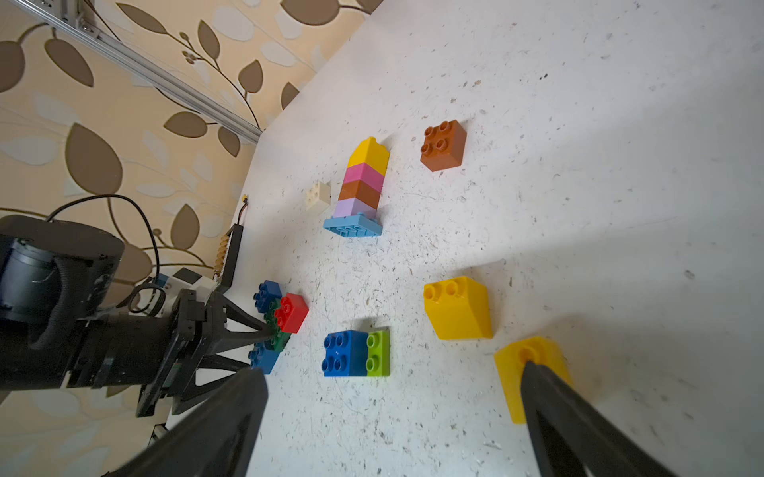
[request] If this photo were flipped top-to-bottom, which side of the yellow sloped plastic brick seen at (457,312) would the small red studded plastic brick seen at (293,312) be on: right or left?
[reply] Left
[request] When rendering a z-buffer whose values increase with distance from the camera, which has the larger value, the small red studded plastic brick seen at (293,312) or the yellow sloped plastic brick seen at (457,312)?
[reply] The small red studded plastic brick
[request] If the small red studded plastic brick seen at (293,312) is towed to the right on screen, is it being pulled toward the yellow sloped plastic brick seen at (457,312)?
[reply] Yes
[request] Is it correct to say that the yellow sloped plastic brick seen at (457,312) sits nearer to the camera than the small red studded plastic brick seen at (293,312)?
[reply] Yes
